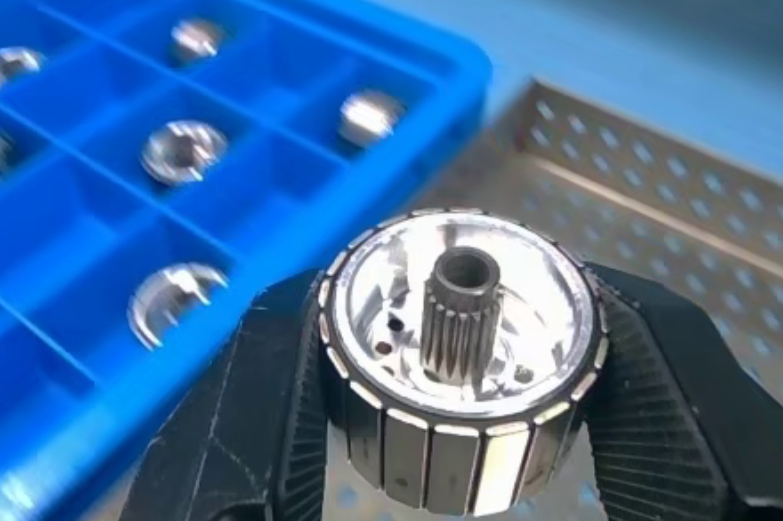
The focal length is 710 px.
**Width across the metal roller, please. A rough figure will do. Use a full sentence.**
A grasp on the metal roller requires a jaw opening of about 31 mm.

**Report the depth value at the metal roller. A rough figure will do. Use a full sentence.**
From the lens, the metal roller is about 79 mm away.

